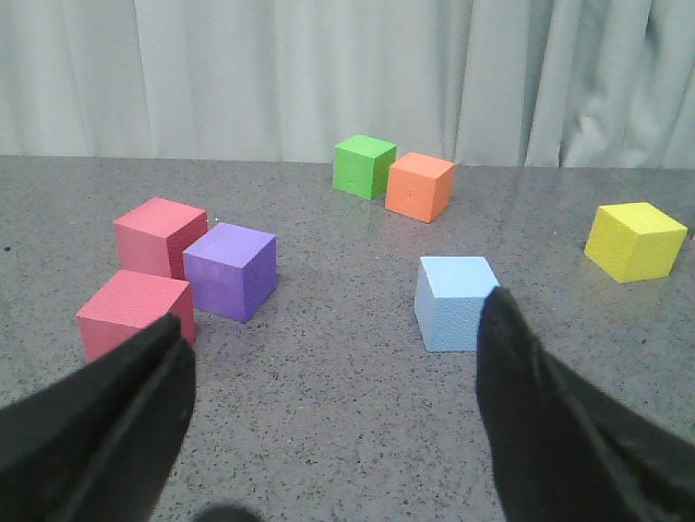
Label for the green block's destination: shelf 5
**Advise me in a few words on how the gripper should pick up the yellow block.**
Grip two opposite sides, then lift

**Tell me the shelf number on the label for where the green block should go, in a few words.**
Shelf 5

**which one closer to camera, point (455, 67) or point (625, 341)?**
point (625, 341)

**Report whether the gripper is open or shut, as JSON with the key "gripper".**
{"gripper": "open"}

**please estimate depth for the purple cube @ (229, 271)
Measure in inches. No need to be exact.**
about 18 inches

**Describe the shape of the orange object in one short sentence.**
It is shaped like a cube.

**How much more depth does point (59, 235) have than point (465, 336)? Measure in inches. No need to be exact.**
about 5 inches

